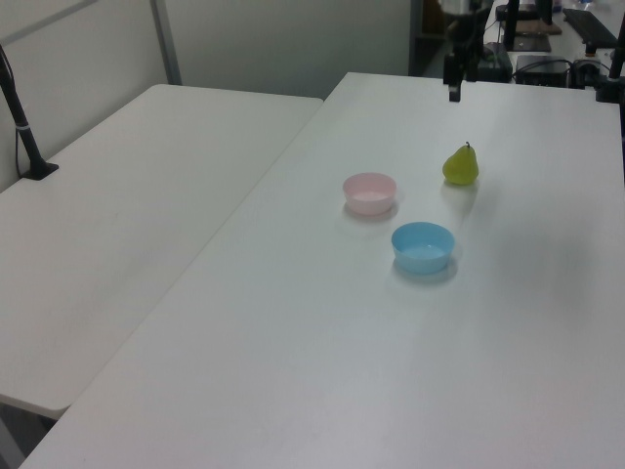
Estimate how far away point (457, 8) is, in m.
1.074
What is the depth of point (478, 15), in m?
1.101
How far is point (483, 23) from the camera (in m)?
1.108
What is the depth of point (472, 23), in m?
1.093
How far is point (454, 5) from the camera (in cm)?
107.4
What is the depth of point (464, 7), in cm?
106.9
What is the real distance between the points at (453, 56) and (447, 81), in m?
0.050
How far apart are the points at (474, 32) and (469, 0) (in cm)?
6.4
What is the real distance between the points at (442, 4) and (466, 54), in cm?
10.4
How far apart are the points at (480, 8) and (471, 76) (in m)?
0.181
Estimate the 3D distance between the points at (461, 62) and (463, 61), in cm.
0.4
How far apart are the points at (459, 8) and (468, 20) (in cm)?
3.0
